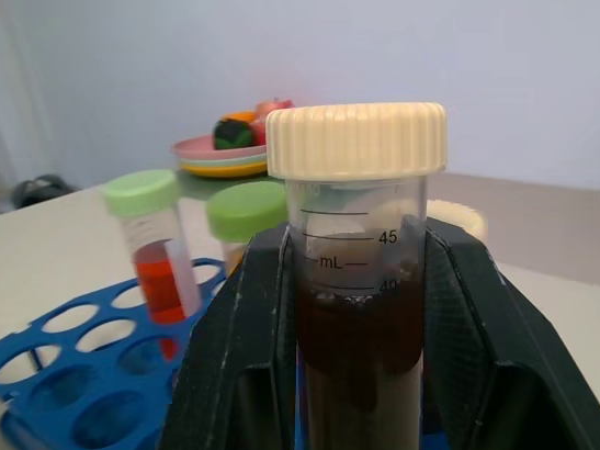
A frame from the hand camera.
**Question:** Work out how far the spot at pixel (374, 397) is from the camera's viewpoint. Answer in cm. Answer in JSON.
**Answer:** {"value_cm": 8.3}

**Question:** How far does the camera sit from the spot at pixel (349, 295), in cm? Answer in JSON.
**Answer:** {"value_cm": 7.7}

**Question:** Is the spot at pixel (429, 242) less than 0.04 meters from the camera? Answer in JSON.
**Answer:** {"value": false}

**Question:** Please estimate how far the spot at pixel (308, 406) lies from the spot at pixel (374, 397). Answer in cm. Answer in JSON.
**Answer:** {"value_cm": 1.6}

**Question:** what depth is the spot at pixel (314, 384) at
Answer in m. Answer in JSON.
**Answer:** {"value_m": 0.087}

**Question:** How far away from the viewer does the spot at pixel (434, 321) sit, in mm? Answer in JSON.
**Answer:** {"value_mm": 80}

